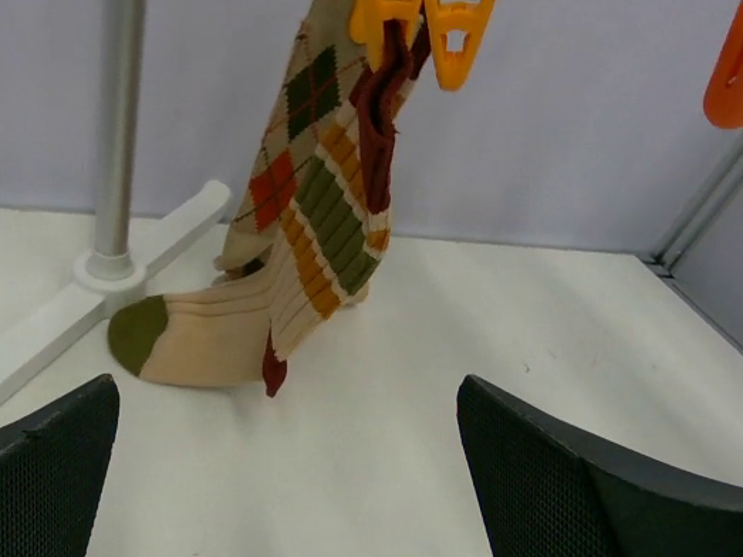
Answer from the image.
<question>If the picture were gradually cropped from its left side, which of the argyle sock at (229,334) or the orange clip at (730,90) would survive longer?</question>
<answer>The orange clip.</answer>
<question>In a Cartesian frame with y pointing up over the image, would subtracting the y of the orange clip at (730,90) from the y of the argyle sock at (229,334) give a negative or positive number?</question>
<answer>Negative.</answer>
<question>Pulled directly away from the camera, would the argyle sock at (229,334) lead the way ahead of the orange clip at (730,90)?</question>
<answer>Yes.</answer>
<question>After a horizontal mirror of the image, is the orange clip at (730,90) found to the left or right of the argyle sock at (229,334)?</question>
<answer>Left.</answer>
